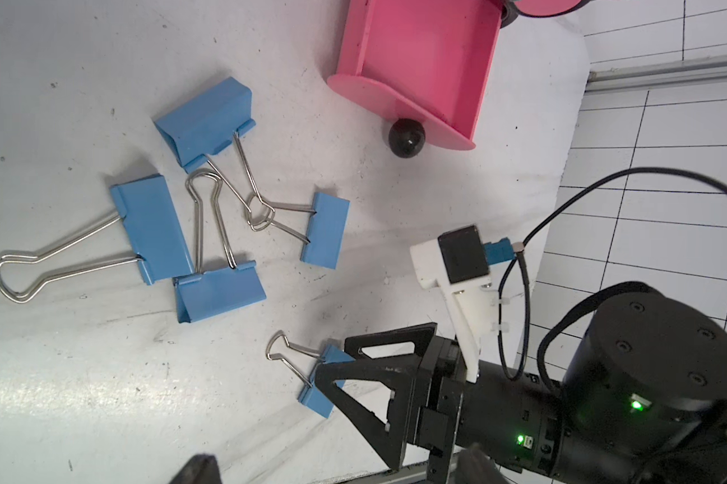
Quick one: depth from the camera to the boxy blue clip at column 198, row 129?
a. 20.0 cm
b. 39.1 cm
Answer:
a.
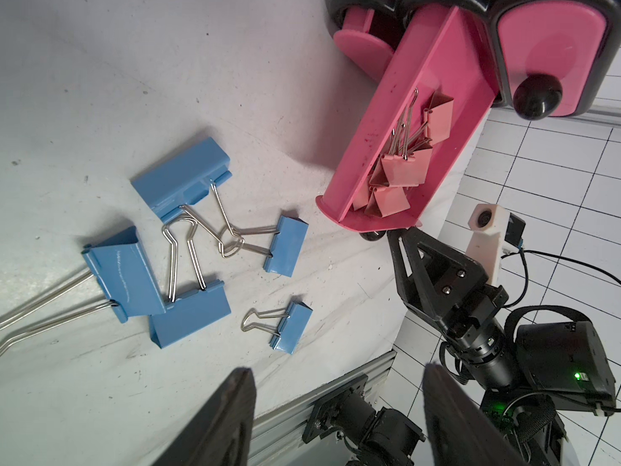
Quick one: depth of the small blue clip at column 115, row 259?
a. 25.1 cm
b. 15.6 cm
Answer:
b.
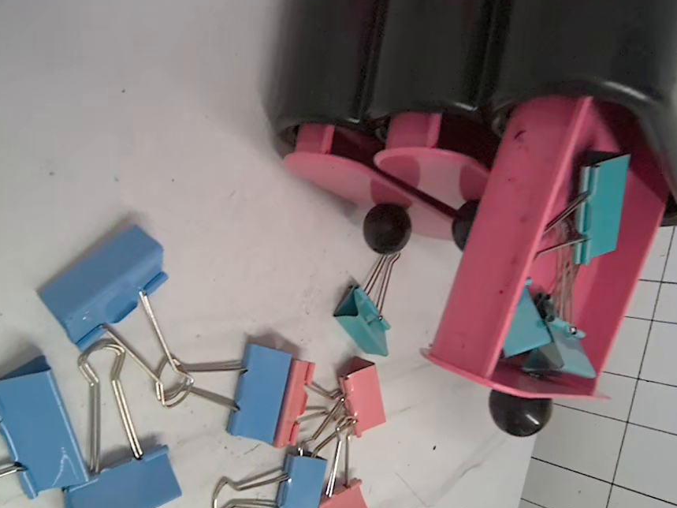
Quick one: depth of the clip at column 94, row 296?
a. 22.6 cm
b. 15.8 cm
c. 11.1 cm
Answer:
a.
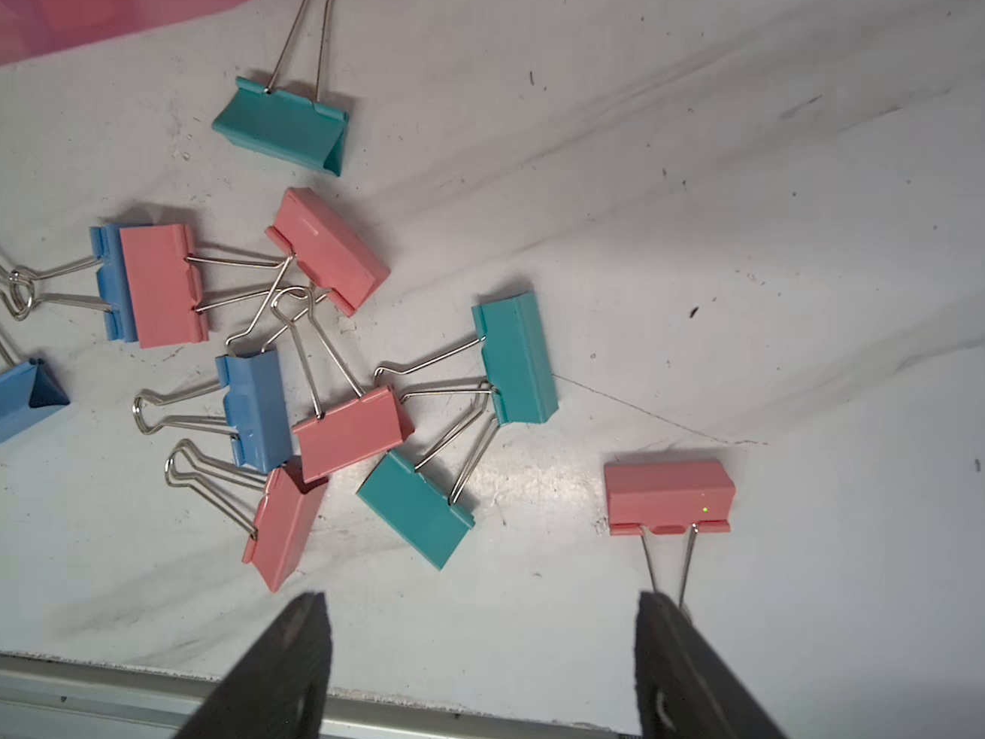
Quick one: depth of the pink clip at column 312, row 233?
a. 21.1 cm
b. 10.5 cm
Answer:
a.
